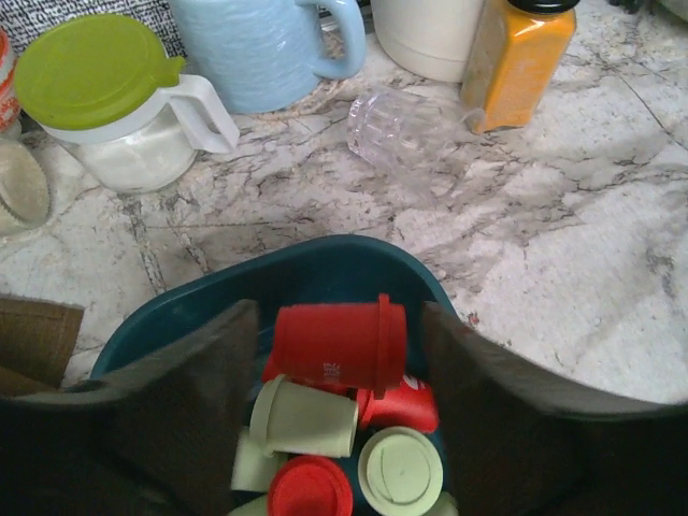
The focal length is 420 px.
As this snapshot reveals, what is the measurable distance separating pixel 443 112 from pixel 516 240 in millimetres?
113

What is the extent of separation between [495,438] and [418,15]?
28.5cm

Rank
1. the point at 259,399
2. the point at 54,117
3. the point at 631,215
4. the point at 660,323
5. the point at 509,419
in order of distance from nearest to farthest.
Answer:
the point at 509,419
the point at 259,399
the point at 54,117
the point at 660,323
the point at 631,215

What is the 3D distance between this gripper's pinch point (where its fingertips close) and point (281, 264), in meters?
0.06

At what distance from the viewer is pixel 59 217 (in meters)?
0.29

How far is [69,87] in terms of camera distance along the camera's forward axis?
0.745 feet

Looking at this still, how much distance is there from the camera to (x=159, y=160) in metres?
0.27

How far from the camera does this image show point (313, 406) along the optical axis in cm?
18.7

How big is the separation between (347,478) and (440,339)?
0.11m

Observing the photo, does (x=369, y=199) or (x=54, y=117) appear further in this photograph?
(x=369, y=199)

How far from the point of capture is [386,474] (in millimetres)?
177

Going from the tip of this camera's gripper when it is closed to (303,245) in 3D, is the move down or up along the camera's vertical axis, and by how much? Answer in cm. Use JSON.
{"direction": "up", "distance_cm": 2.5}

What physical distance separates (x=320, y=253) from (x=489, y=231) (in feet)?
0.42

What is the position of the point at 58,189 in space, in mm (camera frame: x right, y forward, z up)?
(-204, 299, 50)

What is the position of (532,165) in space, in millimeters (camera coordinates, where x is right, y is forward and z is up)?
(132, 292, 66)

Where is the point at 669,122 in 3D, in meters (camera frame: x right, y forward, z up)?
(0.237, 0.304, 0.100)

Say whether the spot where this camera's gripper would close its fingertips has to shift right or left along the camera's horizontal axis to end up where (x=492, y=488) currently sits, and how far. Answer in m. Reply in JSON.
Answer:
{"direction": "right", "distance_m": 0.034}

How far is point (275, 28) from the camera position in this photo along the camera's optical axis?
0.850 ft

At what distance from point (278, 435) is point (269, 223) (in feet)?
0.47

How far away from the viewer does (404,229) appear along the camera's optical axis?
0.28 metres

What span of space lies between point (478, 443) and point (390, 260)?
0.12 meters

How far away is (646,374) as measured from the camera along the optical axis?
23.3 cm

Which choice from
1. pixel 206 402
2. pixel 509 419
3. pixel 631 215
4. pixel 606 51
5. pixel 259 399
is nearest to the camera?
pixel 509 419

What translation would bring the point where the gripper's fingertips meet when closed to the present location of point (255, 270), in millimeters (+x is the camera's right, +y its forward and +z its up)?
(-35, 49, 13)

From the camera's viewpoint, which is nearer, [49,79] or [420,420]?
[420,420]

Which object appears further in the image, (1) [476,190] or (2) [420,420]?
(1) [476,190]

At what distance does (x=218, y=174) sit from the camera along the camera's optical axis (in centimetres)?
29.9
